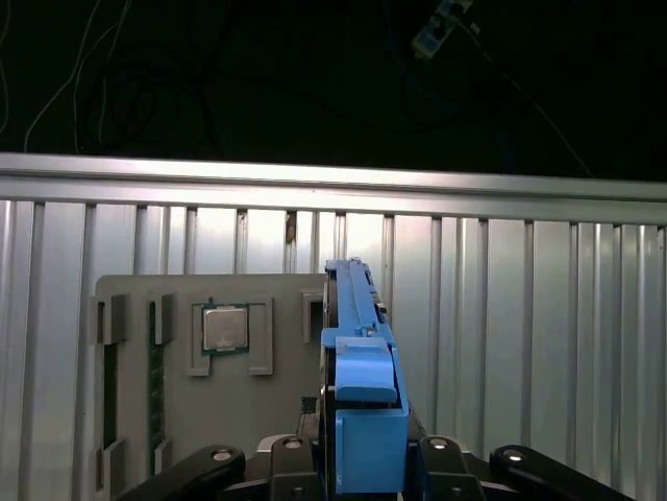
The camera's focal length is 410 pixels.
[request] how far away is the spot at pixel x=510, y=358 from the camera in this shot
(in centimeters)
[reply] about 34.0 cm
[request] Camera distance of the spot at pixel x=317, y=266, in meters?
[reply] about 0.334 m
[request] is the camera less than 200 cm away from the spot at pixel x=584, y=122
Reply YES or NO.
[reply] YES
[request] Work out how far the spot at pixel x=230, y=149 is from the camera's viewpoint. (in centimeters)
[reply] about 114.1 cm
